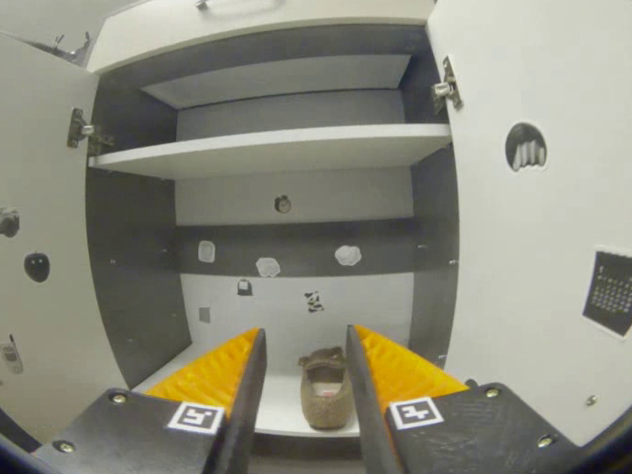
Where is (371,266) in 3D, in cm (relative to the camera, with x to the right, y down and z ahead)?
(11.1, 6.8, 57.6)

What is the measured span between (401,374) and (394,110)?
55.8cm

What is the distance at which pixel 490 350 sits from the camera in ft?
0.653

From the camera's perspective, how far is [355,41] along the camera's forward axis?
0.297 meters

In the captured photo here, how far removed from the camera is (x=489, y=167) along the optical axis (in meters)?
0.200

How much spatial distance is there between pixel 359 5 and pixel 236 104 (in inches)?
14.79

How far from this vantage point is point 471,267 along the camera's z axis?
0.246 metres

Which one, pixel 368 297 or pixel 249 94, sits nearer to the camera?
pixel 249 94

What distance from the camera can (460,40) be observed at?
7.32 inches

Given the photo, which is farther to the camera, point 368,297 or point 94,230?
point 368,297

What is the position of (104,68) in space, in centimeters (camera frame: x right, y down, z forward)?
(-30.2, -26.3, 26.8)

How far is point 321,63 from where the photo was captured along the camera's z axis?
0.378 meters

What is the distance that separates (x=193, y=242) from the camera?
0.598 meters

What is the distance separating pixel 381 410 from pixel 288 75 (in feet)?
1.660

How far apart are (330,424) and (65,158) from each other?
1.767 ft

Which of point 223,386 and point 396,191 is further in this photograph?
point 396,191

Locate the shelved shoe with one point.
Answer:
(327, 392)

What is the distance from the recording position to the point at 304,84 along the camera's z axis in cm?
47.0
